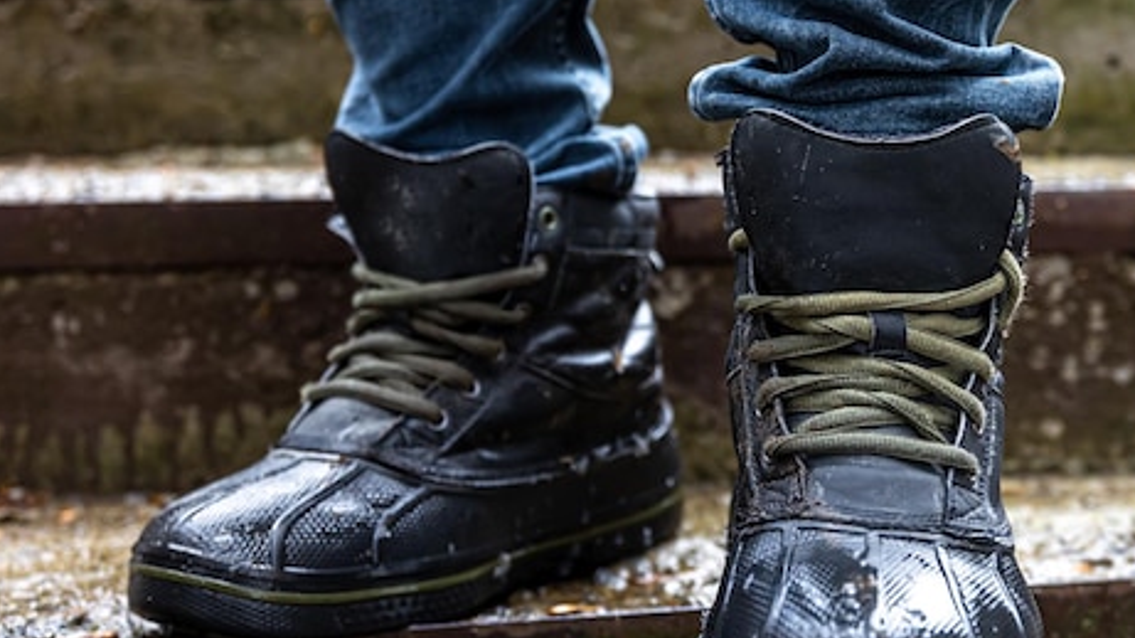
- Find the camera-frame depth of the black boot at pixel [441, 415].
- 0.912 m
